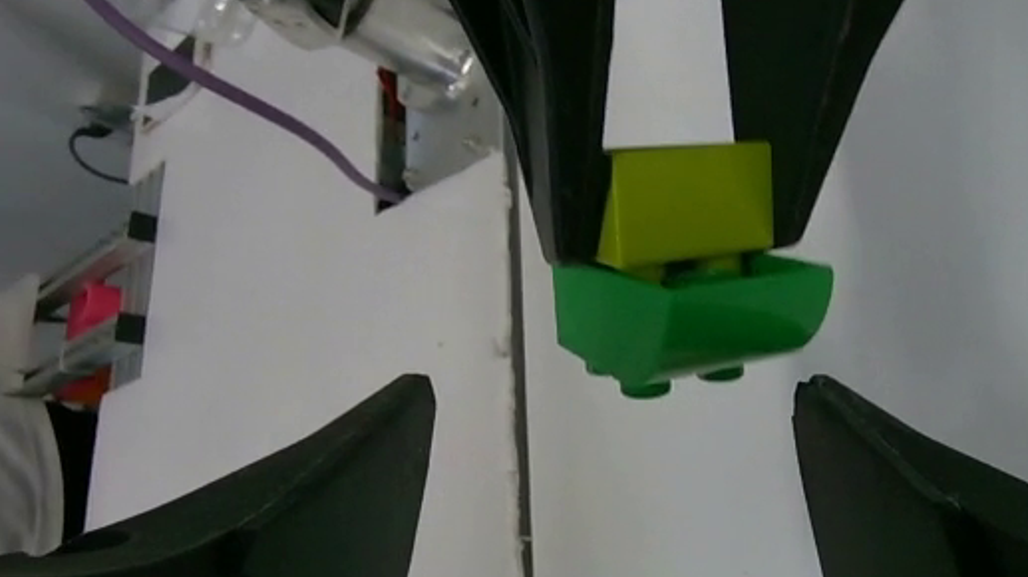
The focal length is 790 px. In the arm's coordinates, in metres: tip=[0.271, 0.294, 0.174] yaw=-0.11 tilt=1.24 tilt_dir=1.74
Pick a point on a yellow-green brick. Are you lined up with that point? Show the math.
Yellow-green brick: pixel (681, 201)
Going straight down, the gripper lands at: (932, 451)
Error right in the picture: about 0.025 m (as if seen from straight overhead; perspective puts the point's pixel left of the landing spot)
Error up in the picture: about 0.029 m
Picture right, in the arm's axes = (cos(yaw), sin(yaw)) = (cos(-0.11), sin(-0.11)) = (0.994, -0.110)
Picture up, in the arm's axes = (-sin(yaw), cos(yaw)) = (0.110, 0.994)
Move = error right * picture right + error up * picture up = 0.025 * (0.994, -0.110) + 0.029 * (0.110, 0.994) = (0.028, 0.026) m
New position = tip + move = (0.271, 0.294) + (0.028, 0.026) = (0.299, 0.320) m
Length of the move = sqrt(0.028^2 + 0.026^2) = 0.038 m
Lined up (within 0.02 m)? 0.038 >= 0.02, so no
